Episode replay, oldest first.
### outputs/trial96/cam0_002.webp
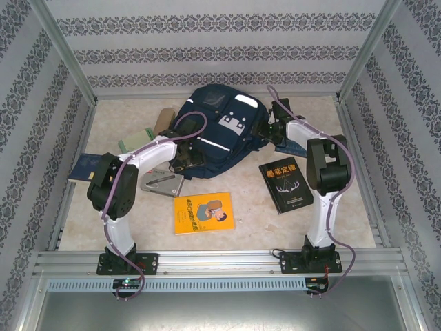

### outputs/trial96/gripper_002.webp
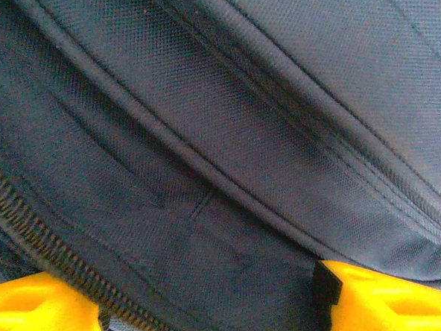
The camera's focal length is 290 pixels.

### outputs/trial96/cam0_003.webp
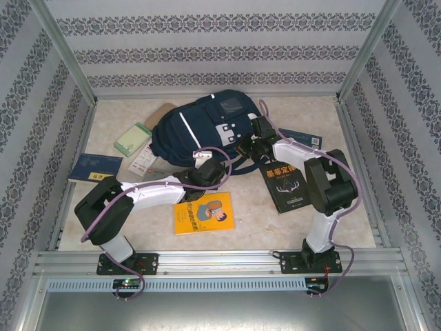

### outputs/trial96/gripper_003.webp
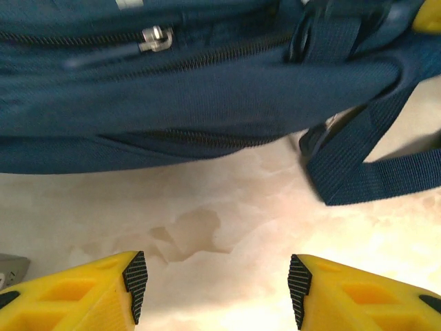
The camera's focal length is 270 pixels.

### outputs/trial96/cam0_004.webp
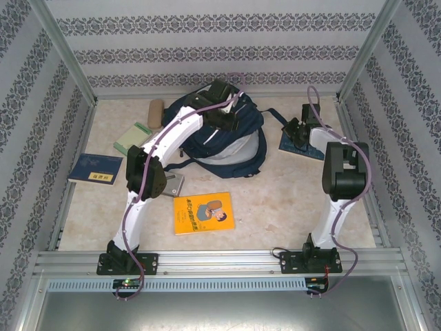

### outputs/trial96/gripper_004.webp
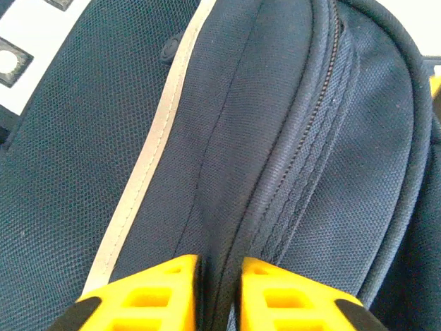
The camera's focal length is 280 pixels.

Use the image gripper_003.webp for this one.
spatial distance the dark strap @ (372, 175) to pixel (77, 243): 17.9cm
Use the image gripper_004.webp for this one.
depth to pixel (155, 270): 7.8cm
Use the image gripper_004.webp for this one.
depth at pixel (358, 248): 10.5cm
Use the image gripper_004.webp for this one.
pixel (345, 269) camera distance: 10.5cm
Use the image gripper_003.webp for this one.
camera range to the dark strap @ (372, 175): 17.0cm
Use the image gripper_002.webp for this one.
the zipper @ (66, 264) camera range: 6.7cm
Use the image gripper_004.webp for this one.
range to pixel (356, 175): 11.0cm
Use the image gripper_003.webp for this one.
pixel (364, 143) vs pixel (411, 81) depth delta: 4.9cm
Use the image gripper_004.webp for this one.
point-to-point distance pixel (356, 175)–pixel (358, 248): 2.8cm
